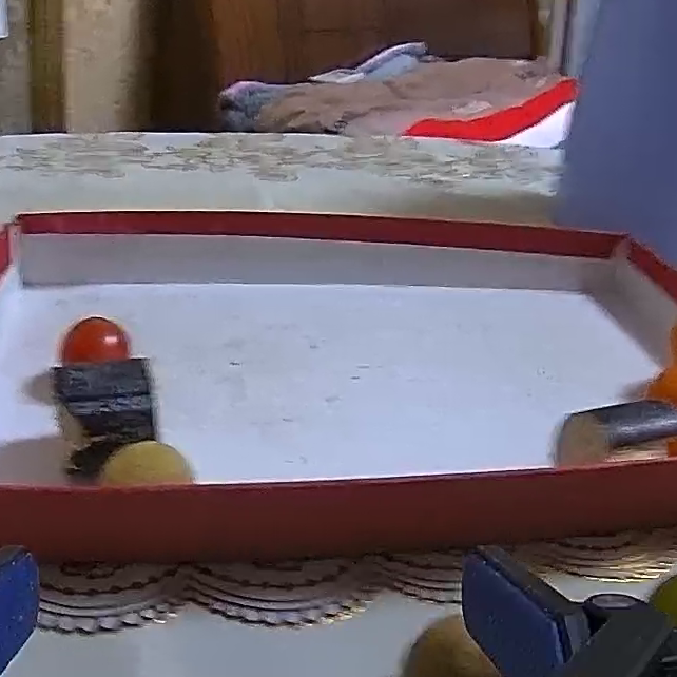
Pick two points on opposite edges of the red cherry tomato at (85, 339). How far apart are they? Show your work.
Real size ~ 2.3 cm
Edge pixels: (62, 340), (127, 338)
Apparent size = sqrt((127 - 62)**2 + (340 - 338)**2) = 65 px
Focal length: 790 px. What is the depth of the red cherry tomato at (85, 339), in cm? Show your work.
Distance = focal length * real size / apparent size = 790 * 2.3 / 65 = 28.0 cm
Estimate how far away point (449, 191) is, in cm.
54.8
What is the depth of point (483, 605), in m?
0.123
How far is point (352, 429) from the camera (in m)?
0.273
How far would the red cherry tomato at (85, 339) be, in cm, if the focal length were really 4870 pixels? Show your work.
Distance = focal length * real size / apparent size = 4870 * 2.3 / 65 = 172.3 cm
